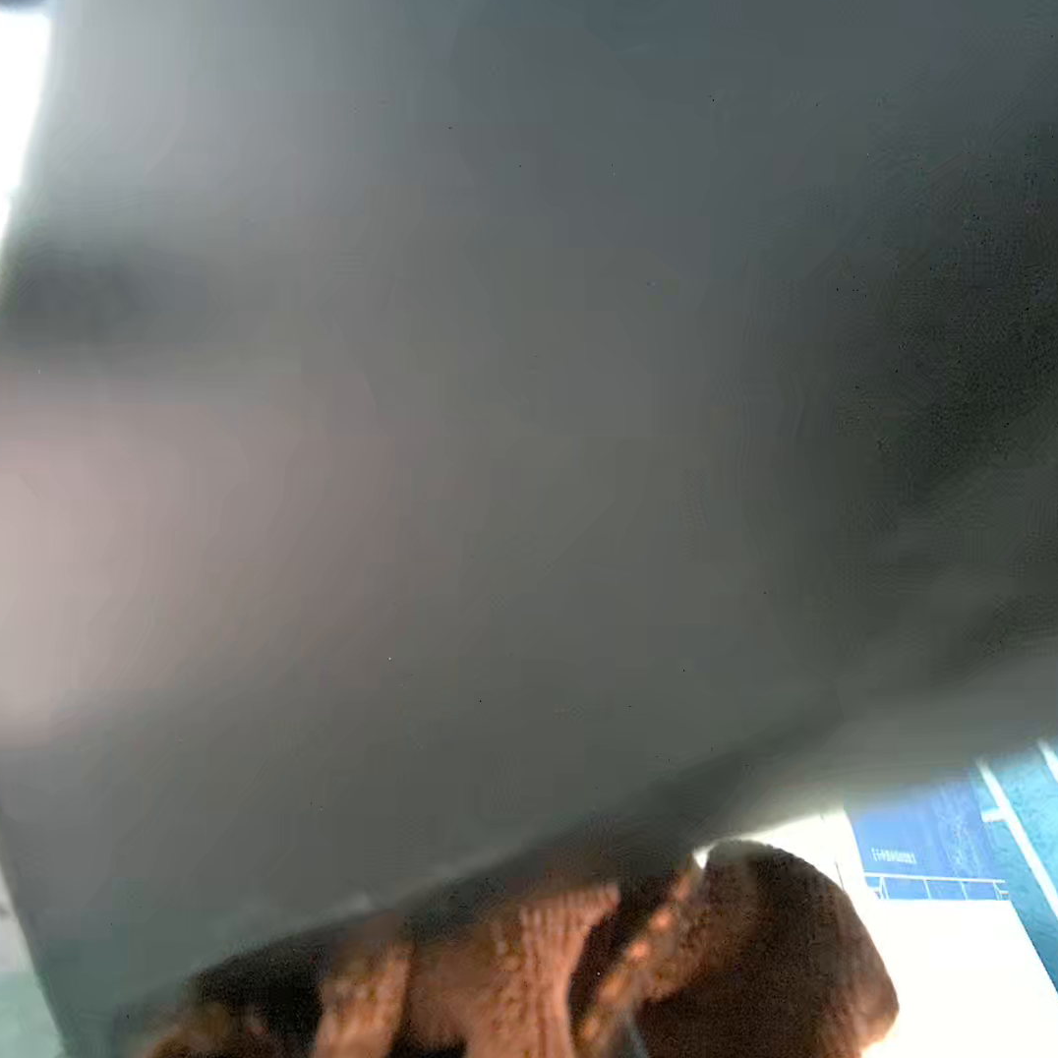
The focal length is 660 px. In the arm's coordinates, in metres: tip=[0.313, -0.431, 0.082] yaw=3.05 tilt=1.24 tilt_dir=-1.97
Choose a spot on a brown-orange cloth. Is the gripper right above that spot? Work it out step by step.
Brown-orange cloth: at (582, 955)
Spot straight below the gripper: (322, 988)
Error right in the picture ≈ -0.014 m, ignoring height (the point only appears right of the landing spot because of the viewpoint)
Error up in the picture ≈ -0.006 m, ignoring height (the point only appears above the landing spot because of the viewpoint)
Picture right, in the arm's axes = (cos(yaw), sin(yaw)) = (cos(3.05), sin(3.05)) = (-0.996, 0.091)
Picture up, in the arm's axes = (-sin(yaw), cos(yaw)) = (-0.091, -0.996)
Move = error right × picture right + error up × picture up = -0.014 × (-0.996, 0.091) + (-0.006) × (-0.091, -0.996) = (0.014, 0.005) m
Target = tip + move = (0.313, -0.431) + (0.014, 0.005) = (0.327, -0.426) m
Length of the move = √(0.014² + 0.005²) = 0.015 m
Lined up (within 0.02 m)? 0.015 < 0.02, so yes
